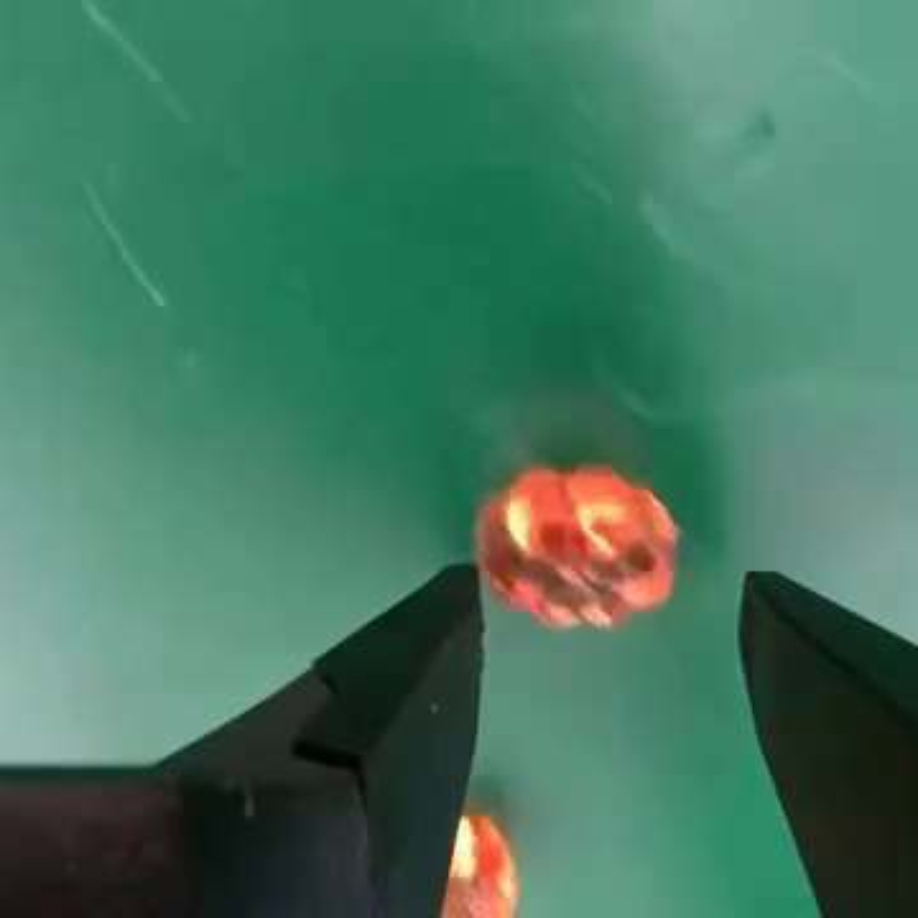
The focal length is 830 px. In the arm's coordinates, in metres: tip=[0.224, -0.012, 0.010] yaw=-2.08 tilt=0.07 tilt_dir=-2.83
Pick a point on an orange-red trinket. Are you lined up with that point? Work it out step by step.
Orange-red trinket: pixel (582, 541)
Spot straight below the gripper: (619, 603)
Error right in the image ≈ -0.005 m
Error up in the image ≈ 0.010 m
Image right, in the arm's axes = (cos(yaw), sin(yaw)) = (cos(-2.08), sin(-2.08)) = (-0.487, -0.873)
Image up, in the arm's axes = (-sin(yaw), cos(yaw)) = (0.873, -0.487)
Move = error right × image right + error up × image up = -0.005 × (-0.487, -0.873) + 0.010 × (0.873, -0.487) = (0.011, -0.001) m
Goal = tip + move = (0.224, -0.012) + (0.011, -0.001) = (0.235, -0.013) m
Length of the move = √(0.011² + (-0.001)²) = 0.011 m
Lined up (within 0.02 m)? 0.011 < 0.02, so yes
